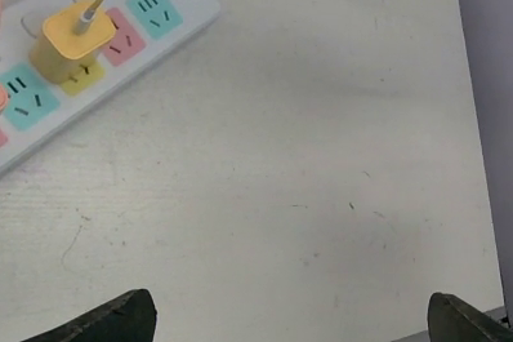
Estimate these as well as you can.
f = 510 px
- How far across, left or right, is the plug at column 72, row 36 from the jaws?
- left by 5.5 in
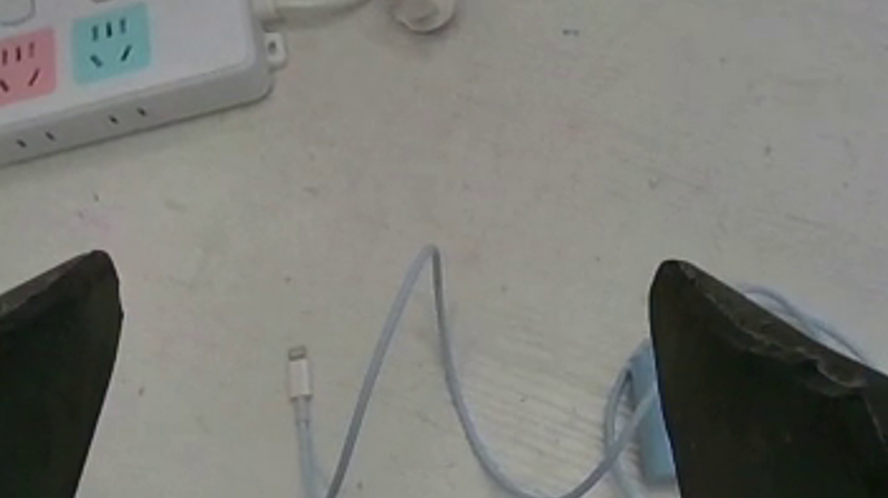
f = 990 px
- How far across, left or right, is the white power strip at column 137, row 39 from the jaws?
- left by 4.6 in
